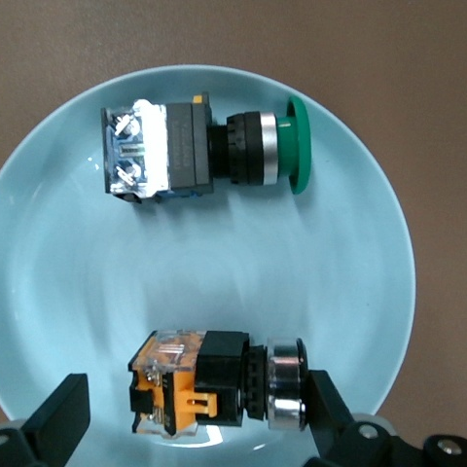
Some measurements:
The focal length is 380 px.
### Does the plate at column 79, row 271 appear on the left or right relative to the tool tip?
Left

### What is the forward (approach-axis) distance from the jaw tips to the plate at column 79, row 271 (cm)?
0.8 centimeters

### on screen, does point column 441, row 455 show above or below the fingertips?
Below

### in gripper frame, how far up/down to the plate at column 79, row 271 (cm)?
Up by 4.6 centimeters

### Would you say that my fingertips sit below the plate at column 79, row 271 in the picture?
Yes

